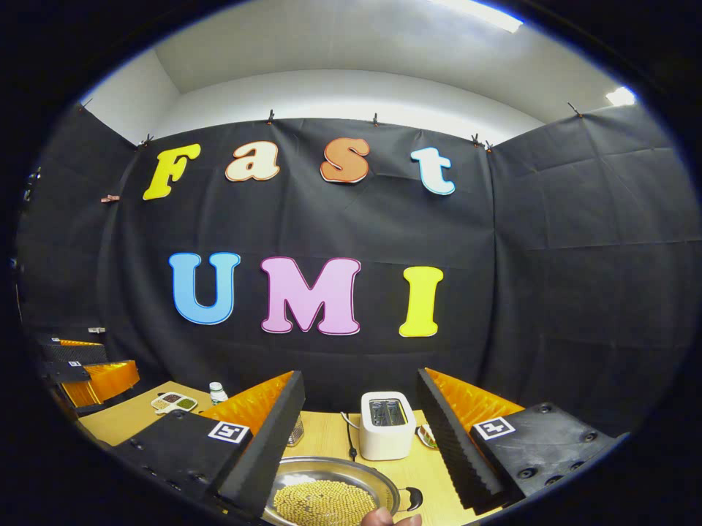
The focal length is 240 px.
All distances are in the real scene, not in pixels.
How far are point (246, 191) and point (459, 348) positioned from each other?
4.039 ft

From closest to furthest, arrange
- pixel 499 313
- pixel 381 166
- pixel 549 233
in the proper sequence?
1. pixel 549 233
2. pixel 499 313
3. pixel 381 166

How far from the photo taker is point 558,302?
65.7 centimetres

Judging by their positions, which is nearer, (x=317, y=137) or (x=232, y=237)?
(x=232, y=237)

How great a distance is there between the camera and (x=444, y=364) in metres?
0.877

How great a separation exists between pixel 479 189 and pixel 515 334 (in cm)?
85.5

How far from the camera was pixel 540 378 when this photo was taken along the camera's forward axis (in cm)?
60.5

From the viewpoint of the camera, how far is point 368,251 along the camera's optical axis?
0.949 meters

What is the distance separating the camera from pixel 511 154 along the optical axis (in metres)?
1.000

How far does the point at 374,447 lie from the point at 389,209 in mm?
976

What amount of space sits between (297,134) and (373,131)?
0.418 metres

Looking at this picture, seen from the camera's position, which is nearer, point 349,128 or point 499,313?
point 499,313

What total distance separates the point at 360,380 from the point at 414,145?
1.340m

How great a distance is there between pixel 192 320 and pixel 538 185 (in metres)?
1.727

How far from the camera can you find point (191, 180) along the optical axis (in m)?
0.873

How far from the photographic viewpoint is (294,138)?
1.036 m

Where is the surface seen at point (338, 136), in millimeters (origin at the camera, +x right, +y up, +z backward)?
(-73, 756, -1083)

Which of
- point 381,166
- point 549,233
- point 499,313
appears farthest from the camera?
point 381,166

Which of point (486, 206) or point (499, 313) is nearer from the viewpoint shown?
point (499, 313)

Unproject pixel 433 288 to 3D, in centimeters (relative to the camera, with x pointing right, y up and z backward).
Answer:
(34.4, -12.2, -93.8)

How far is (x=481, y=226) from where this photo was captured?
1028 millimetres

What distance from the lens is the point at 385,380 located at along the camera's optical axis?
0.843 m

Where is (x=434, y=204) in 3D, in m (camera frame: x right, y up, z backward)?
(0.389, 0.314, -1.022)
